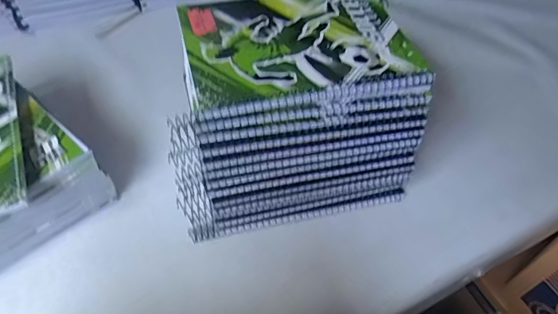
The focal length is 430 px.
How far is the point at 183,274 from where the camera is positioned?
0.387 m

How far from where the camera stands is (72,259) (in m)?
0.391

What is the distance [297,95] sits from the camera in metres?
0.331

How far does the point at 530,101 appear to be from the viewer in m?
0.555

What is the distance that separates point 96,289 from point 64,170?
0.353 feet

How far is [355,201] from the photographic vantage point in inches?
16.99

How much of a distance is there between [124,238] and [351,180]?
22.1 cm

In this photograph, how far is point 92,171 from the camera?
39.3cm

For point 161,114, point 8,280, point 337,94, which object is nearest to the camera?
point 337,94

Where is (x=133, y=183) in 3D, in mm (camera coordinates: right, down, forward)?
(-151, 27, 446)

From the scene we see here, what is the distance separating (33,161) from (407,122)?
0.327 meters

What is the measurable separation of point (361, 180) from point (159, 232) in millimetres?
198

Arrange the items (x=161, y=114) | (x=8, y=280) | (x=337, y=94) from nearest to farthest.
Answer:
1. (x=337, y=94)
2. (x=8, y=280)
3. (x=161, y=114)

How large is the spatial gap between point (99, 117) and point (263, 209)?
0.242 meters

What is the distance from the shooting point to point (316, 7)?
411mm

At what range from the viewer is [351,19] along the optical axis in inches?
16.00

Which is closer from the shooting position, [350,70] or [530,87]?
[350,70]

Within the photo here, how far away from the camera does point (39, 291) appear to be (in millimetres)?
371

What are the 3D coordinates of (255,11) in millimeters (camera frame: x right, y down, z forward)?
(-23, -137, 402)

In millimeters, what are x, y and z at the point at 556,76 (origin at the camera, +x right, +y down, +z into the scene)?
(362, -105, 564)

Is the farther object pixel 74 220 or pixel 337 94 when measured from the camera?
pixel 74 220

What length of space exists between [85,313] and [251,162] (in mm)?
189

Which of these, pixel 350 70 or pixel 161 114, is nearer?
pixel 350 70
